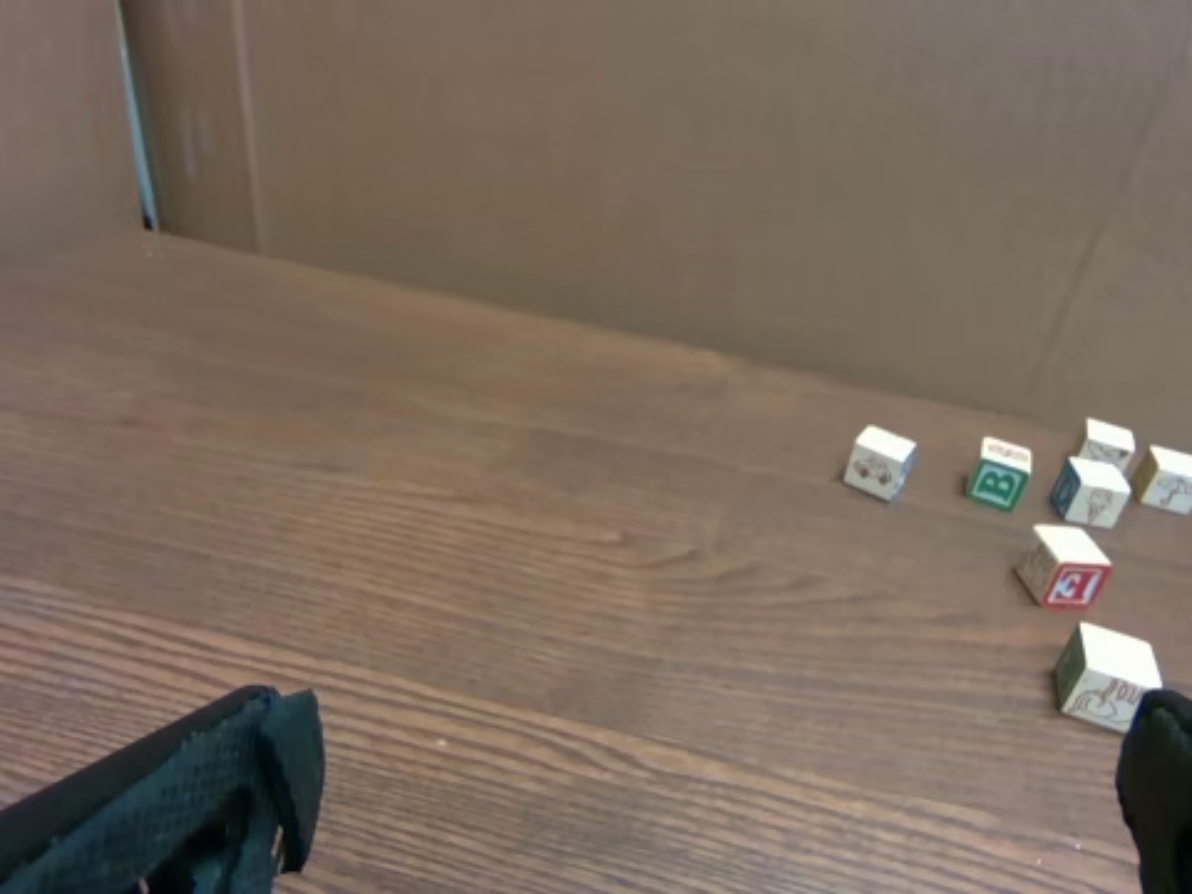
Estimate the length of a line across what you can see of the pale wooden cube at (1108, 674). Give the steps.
True span ≈ 3.9 cm
Edges: (1093, 721), (1122, 633)
Apparent span = √((1122 − 1093)² + (721 − 633)²) = 93 px
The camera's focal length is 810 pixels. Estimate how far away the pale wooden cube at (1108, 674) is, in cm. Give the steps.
Depth = focal length × true span ÷ apparent span = 810 × 3.9 ÷ 93 = 34.0 cm
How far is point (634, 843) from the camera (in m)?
0.262
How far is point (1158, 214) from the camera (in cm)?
53.8
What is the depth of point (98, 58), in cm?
62.8
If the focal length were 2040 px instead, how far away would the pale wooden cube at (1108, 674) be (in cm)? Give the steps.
Depth = focal length × true span ÷ apparent span = 2040 × 3.9 ÷ 93 = 85.5 cm
